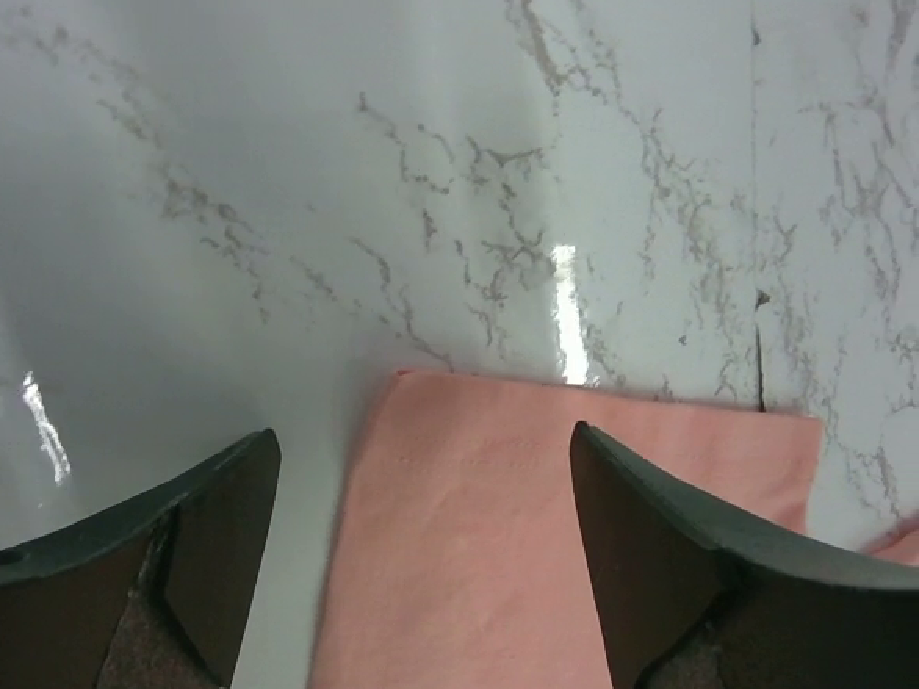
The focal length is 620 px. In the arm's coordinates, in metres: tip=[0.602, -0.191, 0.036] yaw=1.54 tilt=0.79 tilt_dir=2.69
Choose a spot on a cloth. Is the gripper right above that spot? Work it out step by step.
Cloth: at (461, 624)
Where the gripper would land: (398, 422)
Error right in the image ≈ 0.021 m
Error up in the image ≈ -0.067 m
Image right, in the arm's axes = (cos(yaw), sin(yaw)) = (cos(1.54), sin(1.54)) = (0.031, 1.000)
Image up, in the arm's axes = (-sin(yaw), cos(yaw)) = (-1.000, 0.031)
Move = error right * image right + error up * image up = 0.021 * (0.031, 1.000) + (-0.067) * (-1.000, 0.031) = (0.068, 0.019) m
Goal = tip + move = (0.602, -0.191) + (0.068, 0.019) = (0.670, -0.172) m
Length of the move = sqrt(0.068^2 + 0.019^2) = 0.071 m
Lined up (within 0.02 m)? 0.071 >= 0.02, so no
